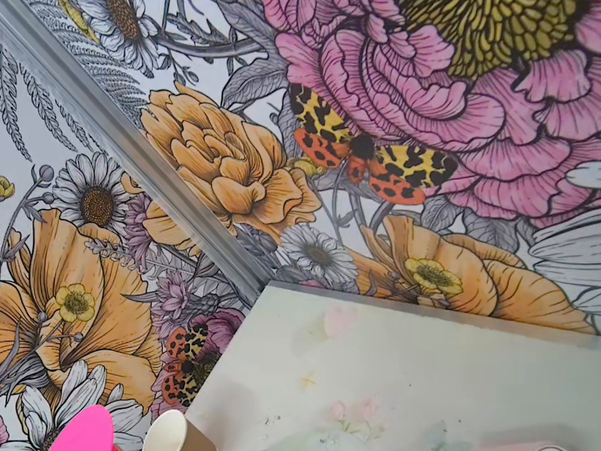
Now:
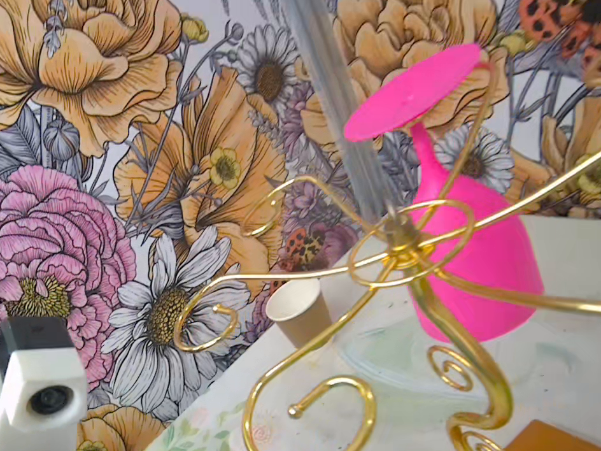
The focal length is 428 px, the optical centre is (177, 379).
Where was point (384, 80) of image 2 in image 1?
[213, 183]
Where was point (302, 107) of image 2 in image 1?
[143, 218]
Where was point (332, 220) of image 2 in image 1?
[210, 309]
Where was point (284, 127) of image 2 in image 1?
[129, 243]
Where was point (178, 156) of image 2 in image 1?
[19, 310]
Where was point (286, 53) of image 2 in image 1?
[108, 174]
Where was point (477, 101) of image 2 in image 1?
[298, 208]
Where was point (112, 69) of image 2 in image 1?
out of view
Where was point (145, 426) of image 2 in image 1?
out of view
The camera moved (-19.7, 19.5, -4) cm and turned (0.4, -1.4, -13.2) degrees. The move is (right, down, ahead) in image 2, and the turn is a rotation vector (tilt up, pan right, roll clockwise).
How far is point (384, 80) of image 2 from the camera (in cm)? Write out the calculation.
Match in image 1: (213, 183)
Lens distortion: small, but non-square pixels can throw off triangulation
Depth ≈ 67.3 cm
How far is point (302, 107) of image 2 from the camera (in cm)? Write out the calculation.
Match in image 1: (143, 218)
Lens distortion: small, but non-square pixels can throw off triangulation
Depth ≈ 73.8 cm
